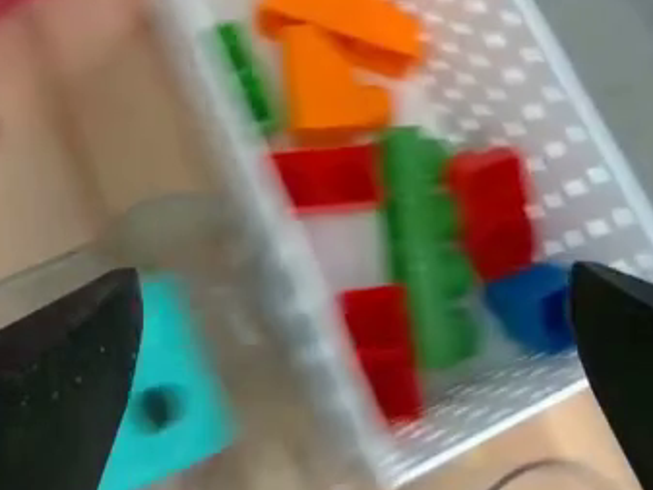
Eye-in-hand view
### A tray lid slides in from the camera's right side. Which is hidden last: the red block near 328,177 or the blue block near 528,297?
The red block.

### To nest the blue block near 528,297 onto the red block near 328,177, which horizontal direction must the blue block near 528,297 move as the camera sees it: right or left?
Left.

### If you rotated this photo by 180 degrees, would the blue block near 528,297 be the lower of the two, compared with the red block near 328,177?
No.

